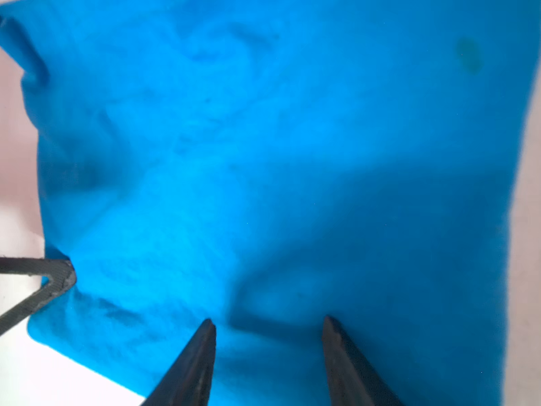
The vector from the point at (469, 253) to the blue cloth at (305, 158) has a length of 2.5 inches.
Of the point at (42, 261) and the blue cloth at (305, 158), the lower depth value goes to the blue cloth at (305, 158).
The actual distance between the point at (42, 261) and the point at (175, 314) is close to 4.2 inches.
A straight line from the point at (417, 379) to the point at (273, 172) would be 3.6 inches long.
